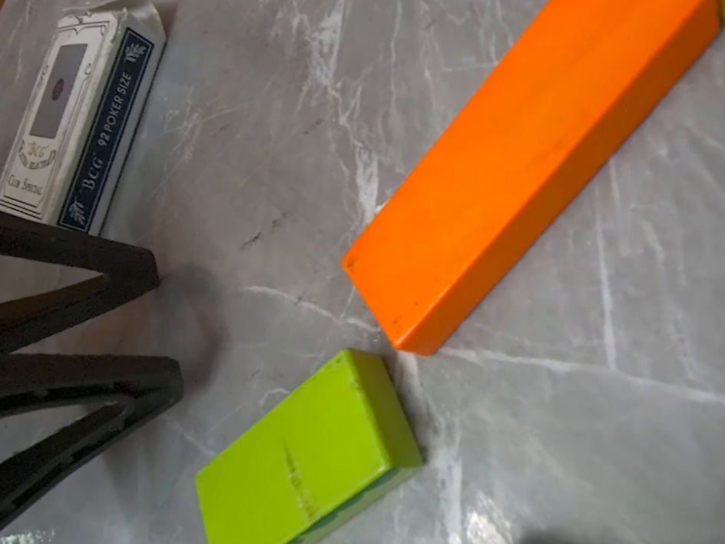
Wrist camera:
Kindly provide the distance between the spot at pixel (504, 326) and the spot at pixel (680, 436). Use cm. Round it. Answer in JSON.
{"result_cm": 4}
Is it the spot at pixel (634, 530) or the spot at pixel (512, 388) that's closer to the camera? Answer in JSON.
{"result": "spot at pixel (634, 530)"}
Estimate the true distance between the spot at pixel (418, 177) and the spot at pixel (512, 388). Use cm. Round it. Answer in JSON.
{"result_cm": 5}
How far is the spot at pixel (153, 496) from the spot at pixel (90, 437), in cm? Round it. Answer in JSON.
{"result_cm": 3}
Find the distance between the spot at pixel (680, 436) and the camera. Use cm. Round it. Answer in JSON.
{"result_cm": 8}
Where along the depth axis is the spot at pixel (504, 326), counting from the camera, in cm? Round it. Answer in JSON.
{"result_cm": 11}
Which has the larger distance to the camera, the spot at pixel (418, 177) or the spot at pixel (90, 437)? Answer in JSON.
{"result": "spot at pixel (90, 437)"}
